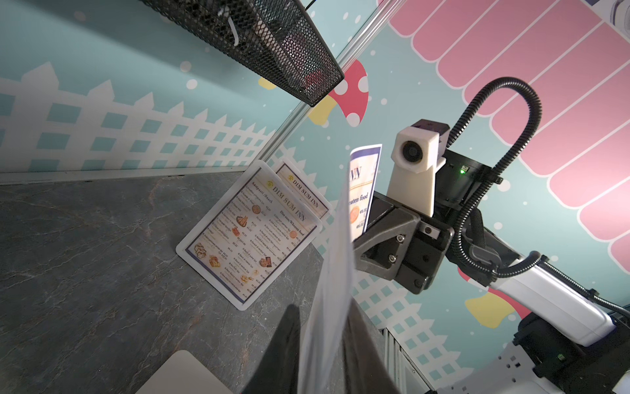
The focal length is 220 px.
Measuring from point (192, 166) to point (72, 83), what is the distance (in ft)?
1.062

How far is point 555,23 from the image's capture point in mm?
553

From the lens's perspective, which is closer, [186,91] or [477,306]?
[186,91]

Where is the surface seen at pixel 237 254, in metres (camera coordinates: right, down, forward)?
(-0.147, 0.109, 0.404)

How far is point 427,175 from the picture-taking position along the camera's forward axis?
20.6cm

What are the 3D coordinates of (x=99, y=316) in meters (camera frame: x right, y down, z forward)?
(-0.273, 0.146, 0.275)

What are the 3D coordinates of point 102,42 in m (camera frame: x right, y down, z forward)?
(-0.282, -0.182, 0.287)

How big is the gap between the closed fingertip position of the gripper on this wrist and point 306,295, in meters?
0.539

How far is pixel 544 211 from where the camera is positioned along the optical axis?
597mm

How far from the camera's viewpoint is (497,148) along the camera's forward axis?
24.22 inches

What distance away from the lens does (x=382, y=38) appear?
68.7 centimetres

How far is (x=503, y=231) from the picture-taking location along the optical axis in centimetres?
63.2

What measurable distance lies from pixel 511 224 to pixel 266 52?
2.464 ft

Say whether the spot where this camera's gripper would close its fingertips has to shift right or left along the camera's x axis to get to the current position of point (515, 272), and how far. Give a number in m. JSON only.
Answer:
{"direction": "right", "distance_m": 0.242}

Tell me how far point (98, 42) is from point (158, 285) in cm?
32.6

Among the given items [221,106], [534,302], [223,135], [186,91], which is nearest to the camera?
[534,302]

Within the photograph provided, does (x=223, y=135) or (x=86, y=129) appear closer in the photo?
(x=86, y=129)

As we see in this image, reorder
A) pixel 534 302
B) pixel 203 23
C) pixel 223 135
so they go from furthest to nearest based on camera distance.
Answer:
pixel 223 135, pixel 534 302, pixel 203 23

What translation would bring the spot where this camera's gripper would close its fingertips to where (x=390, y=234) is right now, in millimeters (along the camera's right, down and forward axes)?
(64, -14, 101)

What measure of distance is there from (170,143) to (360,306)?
74.8cm

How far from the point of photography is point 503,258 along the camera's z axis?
283 millimetres

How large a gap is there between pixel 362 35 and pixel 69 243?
801mm

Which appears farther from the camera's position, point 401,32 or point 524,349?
point 401,32

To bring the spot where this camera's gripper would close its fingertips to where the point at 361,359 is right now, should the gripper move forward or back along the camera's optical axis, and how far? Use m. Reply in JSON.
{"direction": "back", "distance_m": 0.032}

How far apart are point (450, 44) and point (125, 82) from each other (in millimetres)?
774

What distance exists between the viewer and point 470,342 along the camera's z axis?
695 mm

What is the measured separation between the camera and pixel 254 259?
407 millimetres
